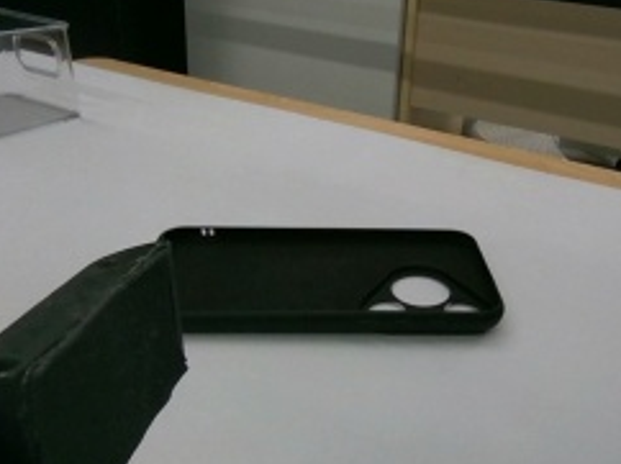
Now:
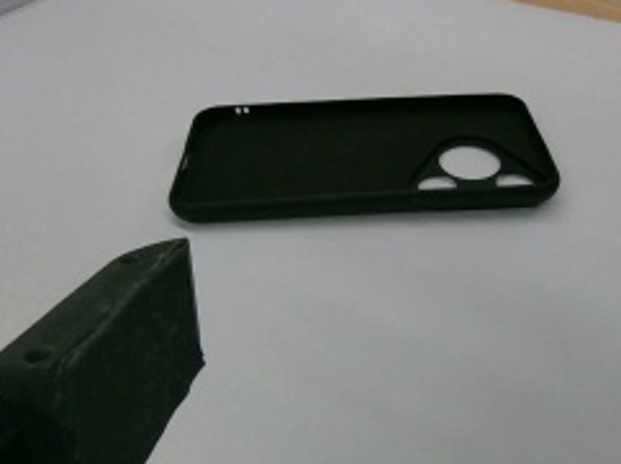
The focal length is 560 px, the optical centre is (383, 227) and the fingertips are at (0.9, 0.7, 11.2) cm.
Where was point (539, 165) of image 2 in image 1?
[486, 295]
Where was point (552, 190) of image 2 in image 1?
[497, 318]
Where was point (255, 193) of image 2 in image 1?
[207, 307]
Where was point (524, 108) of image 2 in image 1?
[475, 244]
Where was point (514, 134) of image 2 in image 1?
[464, 267]
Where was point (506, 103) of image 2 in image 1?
[459, 239]
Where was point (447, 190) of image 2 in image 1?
[397, 313]
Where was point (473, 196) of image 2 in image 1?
[421, 319]
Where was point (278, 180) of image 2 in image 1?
[232, 297]
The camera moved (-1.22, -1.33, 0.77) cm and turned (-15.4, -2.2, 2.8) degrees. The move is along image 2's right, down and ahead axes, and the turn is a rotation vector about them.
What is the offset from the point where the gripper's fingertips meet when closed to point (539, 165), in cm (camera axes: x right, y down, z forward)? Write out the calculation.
Same point in image 1: (486, 295)
Lens distortion: small
Without the rotation = (486, 295) rotated by (15.4, 2.2, -2.8) degrees = (509, 138)
Disparity in x = 509 - 539 = -30 px
Pixels from centre = 509 - 383 = 126 px
Depth = (focal length · move right - pixels from centre · move ahead) / disparity = (560 · (-1.22) - 126 · 0.77) / (-30) = (-683.2 - 97.02) / (-30) = -780.22 / (-30) = 26.0 cm
Right of the camera = (x - centre x) · depth / focal length = (539 - 383) · 26.0 / 560 = 7.2 cm
Down from the camera = (y - centre y) · depth / focal length = (165 - 227) · 26.0 / 560 = -2.9 cm
Offset = (right, down, depth) - fingertips = (7.2, -2.9, 26.0) - (0.9, 0.7, 11.2) = (6.3, -3.6, 14.8) cm
Is that point where the fingertips would close? no
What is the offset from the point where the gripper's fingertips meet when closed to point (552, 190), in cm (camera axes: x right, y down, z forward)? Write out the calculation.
Same point in image 1: (497, 318)
Lens distortion: small
Without the rotation = (497, 318) rotated by (15.4, 2.2, -2.8) degrees = (520, 160)
Disparity in x = 520 - 552 = -32 px
Pixels from centre = 520 - 383 = 137 px
Depth = (focal length · move right - pixels from centre · move ahead) / disparity = (560 · (-1.22) - 137 · 0.77) / (-32) = (-683.2 - 105.49) / (-32) = -788.69 / (-32) = 24.6 cm
Right of the camera = (x - centre x) · depth / focal length = (552 - 383) · 24.6 / 560 = 7.4 cm
Down from the camera = (y - centre y) · depth / focal length = (190 - 227) · 24.6 / 560 = -1.6 cm
Offset = (right, down, depth) - fingertips = (7.4, -1.6, 24.6) - (0.9, 0.7, 11.2) = (6.5, -2.3, 13.4) cm
Is that point where the fingertips would close? no
